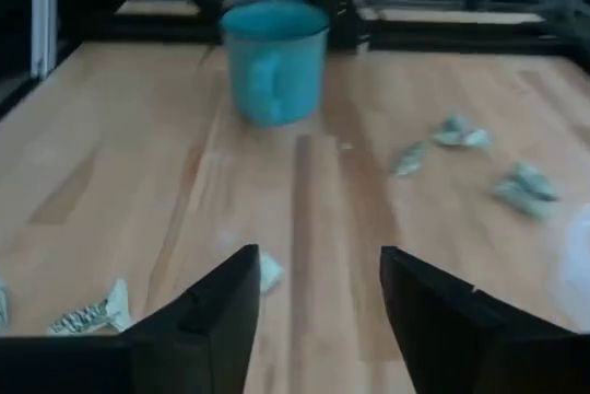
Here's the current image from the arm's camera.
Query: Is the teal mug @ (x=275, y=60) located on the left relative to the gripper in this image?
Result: yes
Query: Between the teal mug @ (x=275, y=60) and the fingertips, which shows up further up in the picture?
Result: the teal mug @ (x=275, y=60)
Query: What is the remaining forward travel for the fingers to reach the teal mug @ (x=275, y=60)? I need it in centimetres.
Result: 25
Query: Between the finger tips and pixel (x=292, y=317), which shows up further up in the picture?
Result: the finger tips
